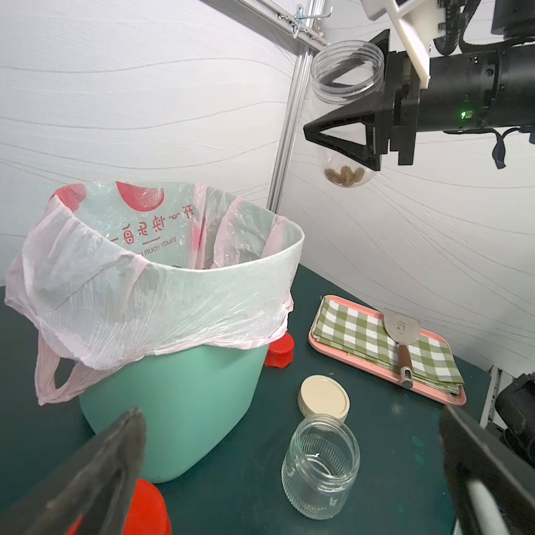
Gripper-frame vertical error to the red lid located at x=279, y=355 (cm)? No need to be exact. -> Go 28 cm down.
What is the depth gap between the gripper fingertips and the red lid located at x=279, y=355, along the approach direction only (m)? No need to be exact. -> The red lid located at x=279, y=355: 0.32 m.
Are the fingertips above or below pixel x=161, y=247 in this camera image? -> In the camera image, the fingertips are below pixel x=161, y=247.
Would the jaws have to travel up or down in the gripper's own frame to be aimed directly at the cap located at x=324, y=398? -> It's down.
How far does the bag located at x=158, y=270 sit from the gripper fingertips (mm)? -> Distance is 151 mm.
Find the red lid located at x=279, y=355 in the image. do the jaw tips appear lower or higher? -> The jaw tips are lower in the image.
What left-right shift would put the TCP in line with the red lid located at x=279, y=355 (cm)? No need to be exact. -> About 2 cm left.
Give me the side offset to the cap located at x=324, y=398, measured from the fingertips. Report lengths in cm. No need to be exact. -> 5 cm right, more or less.
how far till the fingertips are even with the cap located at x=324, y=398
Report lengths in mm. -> Around 258 mm forward.
